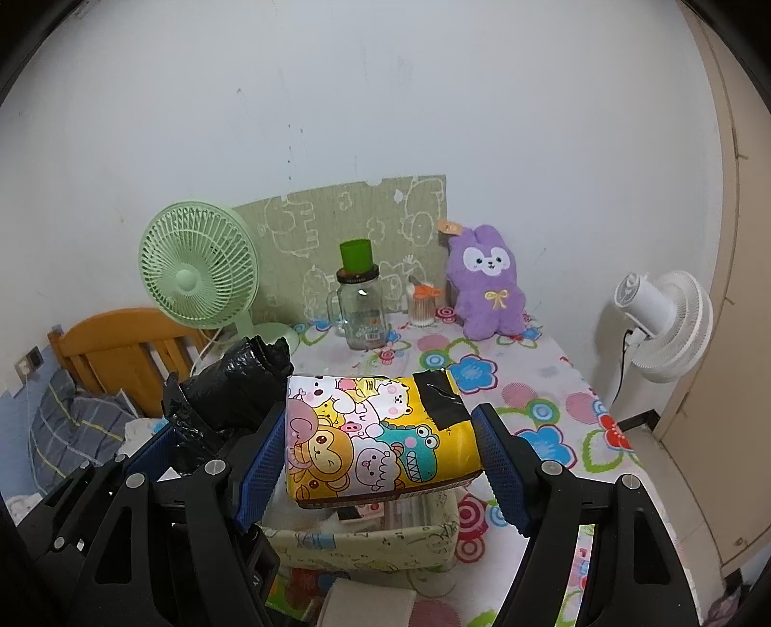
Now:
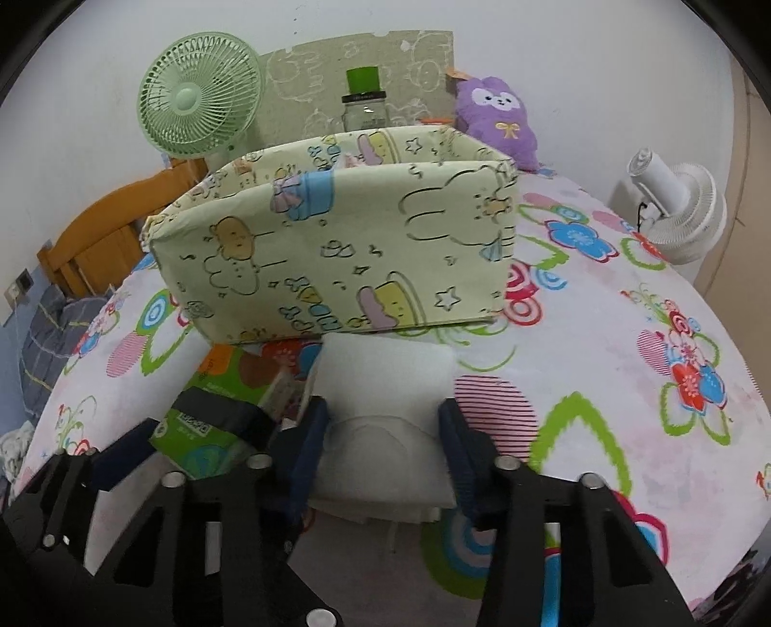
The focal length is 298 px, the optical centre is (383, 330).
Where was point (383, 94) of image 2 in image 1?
[376, 272]
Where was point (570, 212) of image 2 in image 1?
[543, 409]
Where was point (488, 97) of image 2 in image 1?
[479, 259]
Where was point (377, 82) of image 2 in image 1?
[370, 259]
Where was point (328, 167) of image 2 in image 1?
hidden
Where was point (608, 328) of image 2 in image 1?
hidden
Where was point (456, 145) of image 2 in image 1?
hidden
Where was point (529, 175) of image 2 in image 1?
[514, 346]
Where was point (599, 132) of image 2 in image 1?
[588, 260]
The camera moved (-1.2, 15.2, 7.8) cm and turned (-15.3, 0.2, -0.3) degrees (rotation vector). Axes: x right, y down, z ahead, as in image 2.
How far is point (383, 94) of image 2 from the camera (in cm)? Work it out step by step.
Same point in image 1: (376, 272)
Lens distortion: too large to triangulate
Estimated depth ≈ 35.4 cm
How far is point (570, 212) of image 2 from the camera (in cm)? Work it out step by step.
Same point in image 1: (543, 409)
Lens distortion: too large to triangulate
Estimated depth ≈ 28.3 cm
